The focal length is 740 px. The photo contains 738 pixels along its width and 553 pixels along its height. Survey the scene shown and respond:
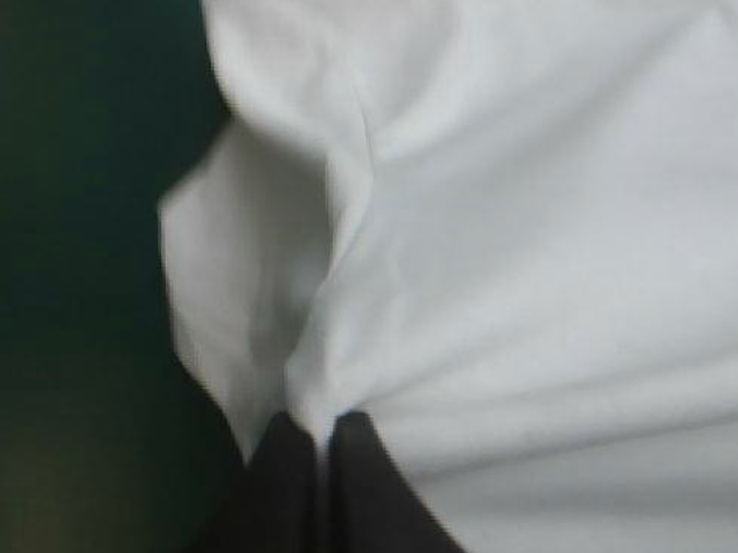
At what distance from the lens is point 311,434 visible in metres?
0.11

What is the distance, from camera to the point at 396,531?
3.26 inches

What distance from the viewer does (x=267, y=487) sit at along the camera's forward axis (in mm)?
91

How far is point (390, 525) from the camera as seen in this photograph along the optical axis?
84mm

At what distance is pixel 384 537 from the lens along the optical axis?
0.266 ft

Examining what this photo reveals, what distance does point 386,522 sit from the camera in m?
0.08

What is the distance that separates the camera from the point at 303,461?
3.86 inches

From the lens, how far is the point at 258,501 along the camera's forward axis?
0.09 metres

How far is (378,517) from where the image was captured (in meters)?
0.09
